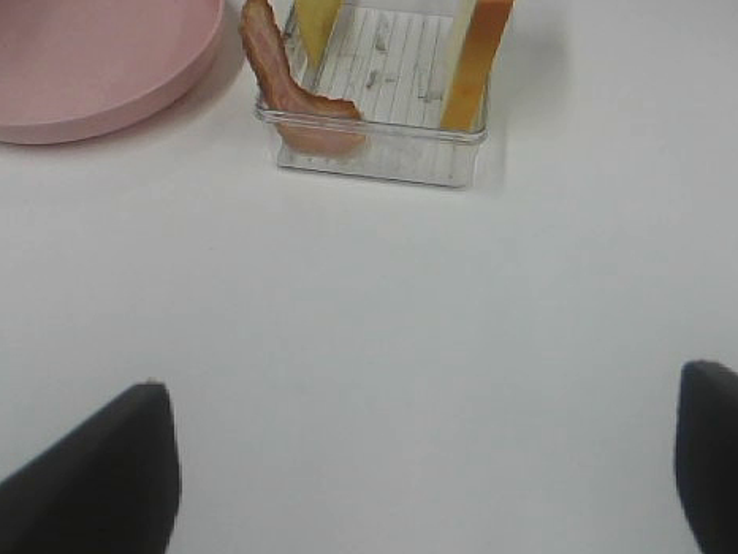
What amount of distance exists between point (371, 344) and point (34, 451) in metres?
0.161

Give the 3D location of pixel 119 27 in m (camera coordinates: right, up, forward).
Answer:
(-0.172, 0.173, 0.551)

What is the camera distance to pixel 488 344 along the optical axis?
0.406 metres

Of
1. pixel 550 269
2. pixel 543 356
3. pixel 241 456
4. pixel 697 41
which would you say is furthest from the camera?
pixel 697 41

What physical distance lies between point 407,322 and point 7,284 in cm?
21.1

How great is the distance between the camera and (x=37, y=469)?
0.095 meters

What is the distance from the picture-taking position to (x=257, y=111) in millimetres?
443

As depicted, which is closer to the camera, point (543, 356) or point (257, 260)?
point (543, 356)

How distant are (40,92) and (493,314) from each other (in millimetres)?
321

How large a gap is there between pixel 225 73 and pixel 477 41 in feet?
0.608

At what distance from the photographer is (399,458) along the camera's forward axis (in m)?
0.371

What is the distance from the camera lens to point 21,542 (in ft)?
0.264

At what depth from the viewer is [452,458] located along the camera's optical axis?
0.370 m

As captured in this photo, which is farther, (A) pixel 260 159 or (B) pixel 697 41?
(B) pixel 697 41

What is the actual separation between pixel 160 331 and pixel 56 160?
0.476 ft

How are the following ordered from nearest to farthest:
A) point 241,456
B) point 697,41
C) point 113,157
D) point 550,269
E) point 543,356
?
point 241,456 < point 543,356 < point 550,269 < point 113,157 < point 697,41

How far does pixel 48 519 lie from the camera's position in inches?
3.37

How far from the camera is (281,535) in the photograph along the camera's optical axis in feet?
1.154

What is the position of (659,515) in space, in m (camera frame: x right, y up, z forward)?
(0.129, -0.105, 0.354)

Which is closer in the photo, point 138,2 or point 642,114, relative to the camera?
point 642,114

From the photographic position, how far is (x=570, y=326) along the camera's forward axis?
0.412 metres

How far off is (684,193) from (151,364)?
1.043ft

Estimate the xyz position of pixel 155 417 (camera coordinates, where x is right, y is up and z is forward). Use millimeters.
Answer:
(-29, -19, 113)
